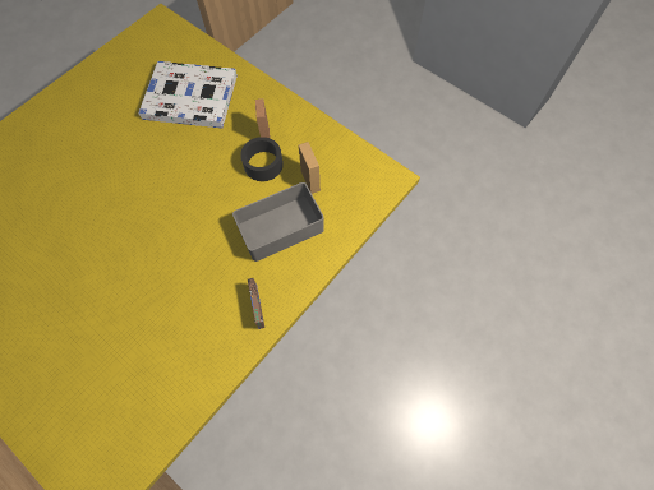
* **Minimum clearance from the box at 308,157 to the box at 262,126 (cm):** 11.1
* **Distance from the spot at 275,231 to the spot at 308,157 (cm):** 18.7
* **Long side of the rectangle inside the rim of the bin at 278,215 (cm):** 17.3
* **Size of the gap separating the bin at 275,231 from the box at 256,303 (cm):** 5.7
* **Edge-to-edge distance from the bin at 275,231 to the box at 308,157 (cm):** 1.2
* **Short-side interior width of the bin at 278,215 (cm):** 10.1
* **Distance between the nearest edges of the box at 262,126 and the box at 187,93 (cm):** 10.0
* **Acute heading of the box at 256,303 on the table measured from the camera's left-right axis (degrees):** 76
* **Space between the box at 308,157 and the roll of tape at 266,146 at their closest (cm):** 4.8
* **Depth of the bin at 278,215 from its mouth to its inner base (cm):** 6.1
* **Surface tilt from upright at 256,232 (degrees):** 90
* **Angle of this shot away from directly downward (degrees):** 23
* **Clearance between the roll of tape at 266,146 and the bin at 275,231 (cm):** 7.6
